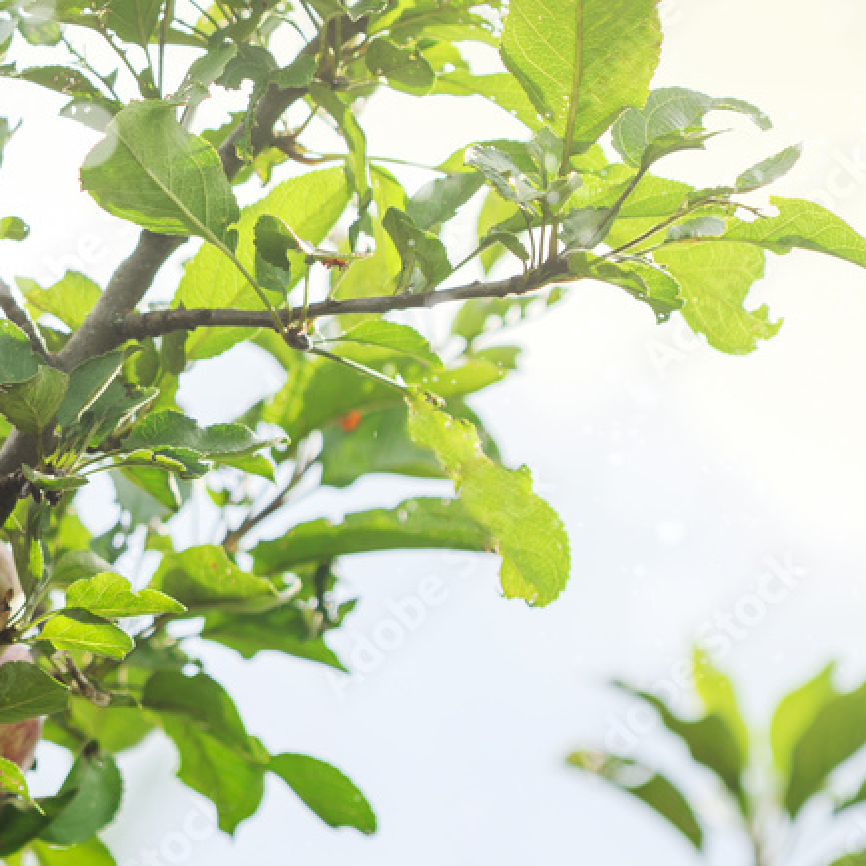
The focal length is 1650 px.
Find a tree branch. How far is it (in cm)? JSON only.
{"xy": [330, 308], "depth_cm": 48.6}
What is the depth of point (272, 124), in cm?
54.0
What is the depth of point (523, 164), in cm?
47.8
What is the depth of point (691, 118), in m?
0.45
